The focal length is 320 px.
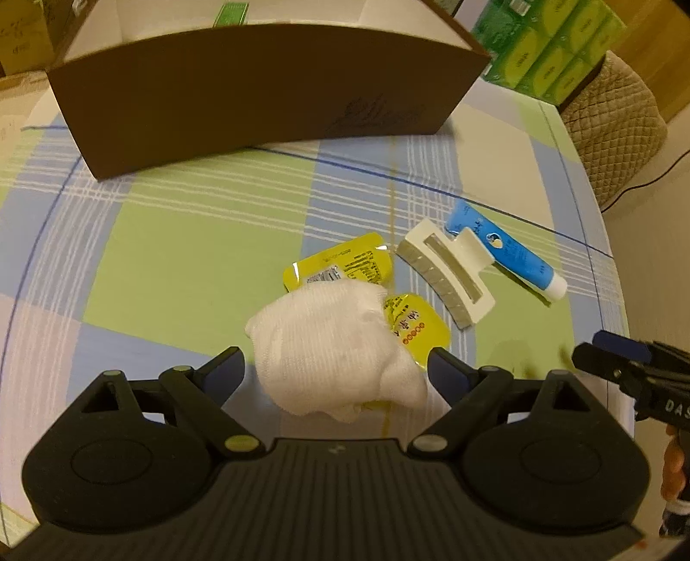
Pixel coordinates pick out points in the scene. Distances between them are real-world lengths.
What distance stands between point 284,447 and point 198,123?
211 millimetres

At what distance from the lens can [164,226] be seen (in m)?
0.190

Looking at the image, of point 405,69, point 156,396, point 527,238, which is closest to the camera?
point 156,396

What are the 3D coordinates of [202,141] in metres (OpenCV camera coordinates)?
(-0.105, -0.110, 0.199)

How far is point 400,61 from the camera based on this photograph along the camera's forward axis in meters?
0.171

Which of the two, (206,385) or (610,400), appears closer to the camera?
(206,385)

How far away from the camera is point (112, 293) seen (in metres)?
0.168

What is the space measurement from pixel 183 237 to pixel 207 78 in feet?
0.346

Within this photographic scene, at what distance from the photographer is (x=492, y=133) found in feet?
1.055

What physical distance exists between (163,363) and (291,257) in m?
0.108

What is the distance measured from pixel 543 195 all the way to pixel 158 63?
36.4cm

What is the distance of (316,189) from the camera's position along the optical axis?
229 millimetres

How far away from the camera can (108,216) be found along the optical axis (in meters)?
0.178

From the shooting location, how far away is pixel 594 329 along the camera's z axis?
9.59 inches

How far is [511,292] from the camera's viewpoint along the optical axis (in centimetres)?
24.8

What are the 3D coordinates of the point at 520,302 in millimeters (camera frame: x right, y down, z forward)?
(150, 9, 246)

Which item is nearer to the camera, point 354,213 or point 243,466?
point 243,466

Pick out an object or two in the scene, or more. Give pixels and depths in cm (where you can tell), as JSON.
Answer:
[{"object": "brown open box", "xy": [259, 95], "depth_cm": 17.5}, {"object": "white cap", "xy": [556, 288], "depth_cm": 22.9}, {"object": "crumpled white cloth", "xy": [332, 345]}]
